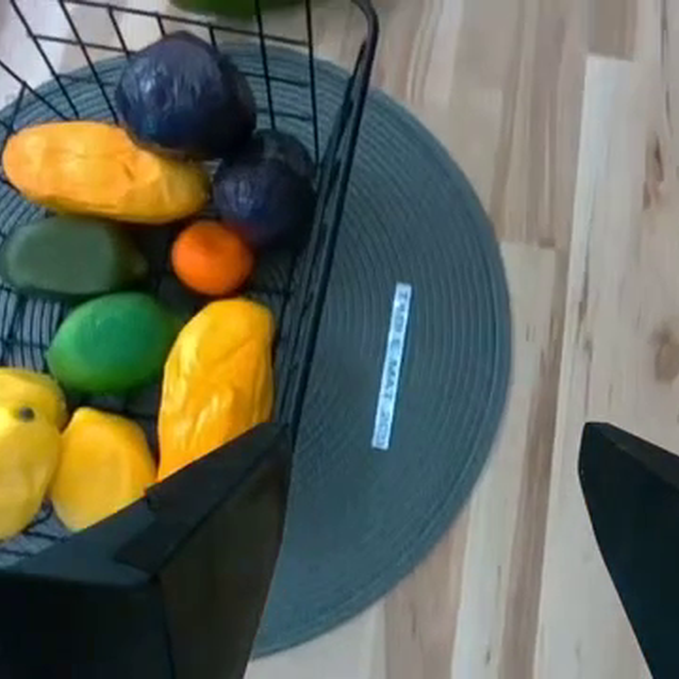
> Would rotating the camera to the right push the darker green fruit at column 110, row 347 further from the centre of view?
yes
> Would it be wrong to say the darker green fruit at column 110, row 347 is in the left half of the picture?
no
